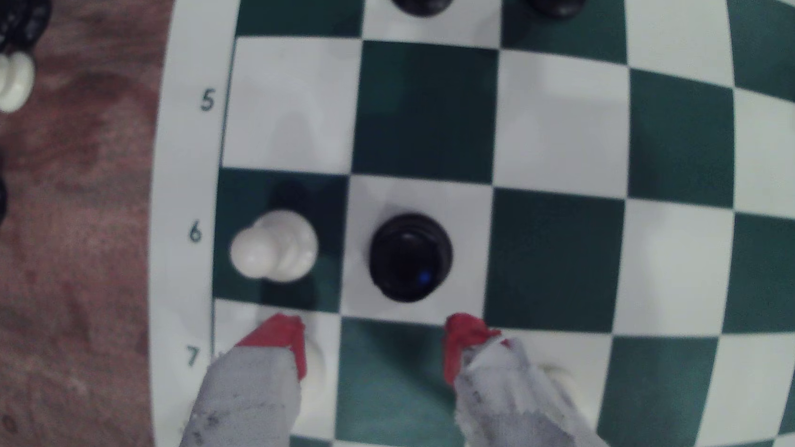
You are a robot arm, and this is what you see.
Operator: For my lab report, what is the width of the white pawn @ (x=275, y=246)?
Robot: 0.7 inches.
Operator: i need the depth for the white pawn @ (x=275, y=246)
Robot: 4.9 inches.
